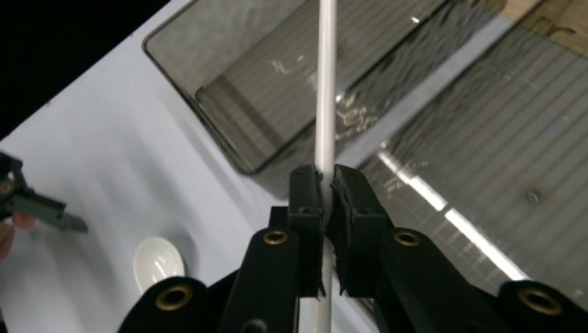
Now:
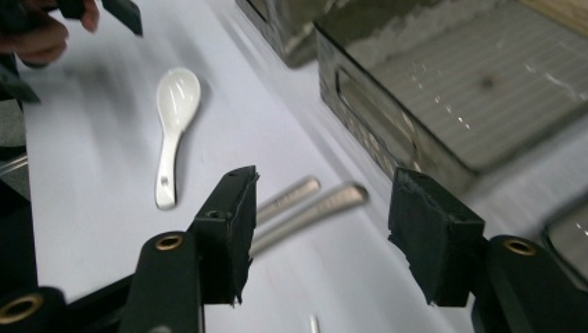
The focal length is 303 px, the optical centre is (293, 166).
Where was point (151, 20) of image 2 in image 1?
[105, 138]
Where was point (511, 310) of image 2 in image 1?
on the gripper
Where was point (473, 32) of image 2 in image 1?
[501, 107]
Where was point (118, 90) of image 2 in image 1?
[92, 255]
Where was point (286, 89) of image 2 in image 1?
hidden
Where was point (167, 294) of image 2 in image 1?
on the gripper
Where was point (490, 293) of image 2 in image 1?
on the gripper
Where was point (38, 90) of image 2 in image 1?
[6, 264]
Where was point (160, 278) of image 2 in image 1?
on the gripper
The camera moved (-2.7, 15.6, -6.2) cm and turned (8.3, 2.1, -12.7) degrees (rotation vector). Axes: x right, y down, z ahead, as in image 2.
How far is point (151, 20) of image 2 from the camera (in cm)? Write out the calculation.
Same point in image 1: (105, 138)
Lens distortion: small
Corrected for the turn = (105, 138) rotated by (-8.3, -2.1, 12.7) degrees = (98, 139)
Parallax in y = 139 - 20 = 119 px
Pixels from centre = 139 - 166 = -27 px
Depth = (focal length · move down - pixels from centre · move ahead) / parallax = (303 · 15.6 - (-27) · (-6.2)) / 119 = (4726.8 - 167.4) / 119 = 4559.4 / 119 = 38.3 cm
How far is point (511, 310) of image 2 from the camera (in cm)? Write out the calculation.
Same point in image 1: it moves with the camera, so can't triangulate
Estimated depth ≈ 5.4 cm
